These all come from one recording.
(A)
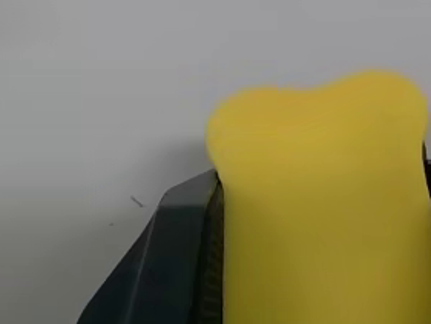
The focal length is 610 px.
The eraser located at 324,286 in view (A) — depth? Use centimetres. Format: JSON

{"value_cm": 8.1}

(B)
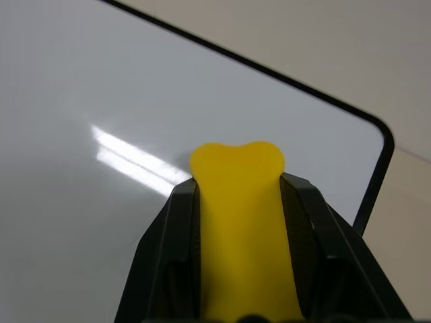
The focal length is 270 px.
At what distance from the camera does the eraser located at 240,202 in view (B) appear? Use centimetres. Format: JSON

{"value_cm": 9.1}

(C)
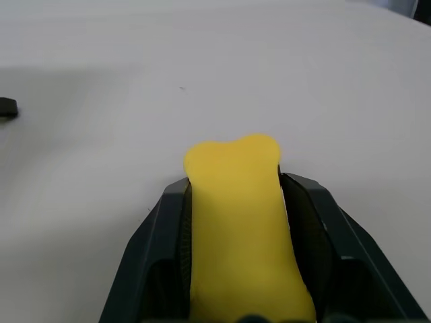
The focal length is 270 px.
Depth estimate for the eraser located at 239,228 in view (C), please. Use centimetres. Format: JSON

{"value_cm": 8.1}

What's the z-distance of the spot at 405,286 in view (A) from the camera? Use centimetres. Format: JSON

{"value_cm": 8.0}

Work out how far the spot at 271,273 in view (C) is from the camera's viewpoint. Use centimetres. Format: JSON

{"value_cm": 7.2}

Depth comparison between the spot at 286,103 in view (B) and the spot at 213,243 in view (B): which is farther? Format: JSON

{"value": "spot at 286,103 in view (B)"}

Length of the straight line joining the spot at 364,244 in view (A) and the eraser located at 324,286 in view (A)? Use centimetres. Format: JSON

{"value_cm": 0.8}

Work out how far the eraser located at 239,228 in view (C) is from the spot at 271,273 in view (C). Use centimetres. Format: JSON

{"value_cm": 1.5}

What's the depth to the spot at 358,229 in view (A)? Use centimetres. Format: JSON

{"value_cm": 8.5}

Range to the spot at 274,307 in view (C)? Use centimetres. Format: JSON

{"value_cm": 6.7}

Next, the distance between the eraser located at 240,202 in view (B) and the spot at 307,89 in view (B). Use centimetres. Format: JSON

{"value_cm": 7.5}

